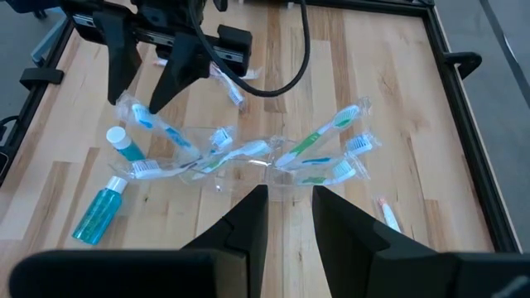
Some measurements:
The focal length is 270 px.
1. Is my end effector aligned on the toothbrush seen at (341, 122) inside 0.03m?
No
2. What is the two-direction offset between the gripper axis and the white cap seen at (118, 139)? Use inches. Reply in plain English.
The in-plane displacement from the gripper axis to the white cap seen at (118, 139) amounts to 7.3in to the left and 1.8in down.
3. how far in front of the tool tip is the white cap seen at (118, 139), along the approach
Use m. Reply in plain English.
For the fingertips to be even with the white cap seen at (118, 139), the arm must advance 0.208m.
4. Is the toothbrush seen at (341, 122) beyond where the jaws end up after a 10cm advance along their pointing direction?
Yes
